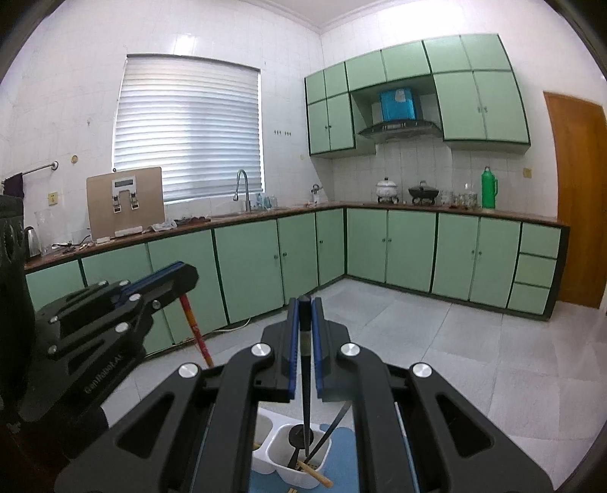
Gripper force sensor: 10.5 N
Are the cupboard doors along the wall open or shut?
The cupboard doors are shut.
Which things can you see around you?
I can see cabinets, a window with blinds, a tap, pots, a range hood, a flask, a wooden door and a white container of utensils.
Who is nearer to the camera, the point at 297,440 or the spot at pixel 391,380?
The spot at pixel 391,380
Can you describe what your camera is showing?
I see a white-tiled kitchen with green cabinets and a grey floor, with black gripper jaws in front of a white container of utensils.
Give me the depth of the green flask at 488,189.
1.27 m
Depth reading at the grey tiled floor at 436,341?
1.23 m
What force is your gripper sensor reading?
10.5 N
